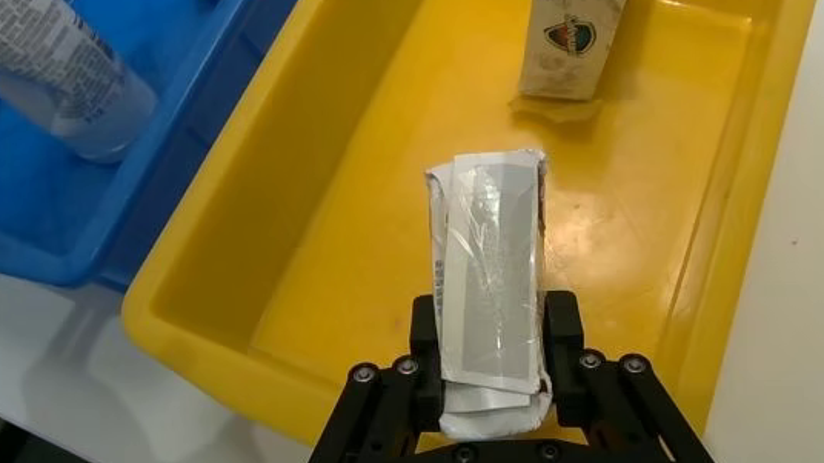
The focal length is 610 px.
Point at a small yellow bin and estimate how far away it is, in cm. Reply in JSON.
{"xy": [362, 148], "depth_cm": 28.3}
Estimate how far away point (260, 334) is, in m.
0.257
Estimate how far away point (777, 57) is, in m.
0.195
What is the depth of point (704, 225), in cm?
22.5
